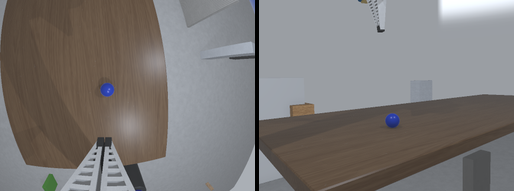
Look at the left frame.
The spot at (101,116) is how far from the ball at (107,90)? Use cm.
My estimate is 9.7 cm.
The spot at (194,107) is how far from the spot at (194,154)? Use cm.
My estimate is 82.6 cm.
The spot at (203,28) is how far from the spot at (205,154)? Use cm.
My estimate is 200.4 cm.
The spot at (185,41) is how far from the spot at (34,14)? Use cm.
My estimate is 153.1 cm.
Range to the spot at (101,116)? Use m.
It's roughly 0.367 m from the lens.
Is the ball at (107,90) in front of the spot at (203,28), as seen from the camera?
yes
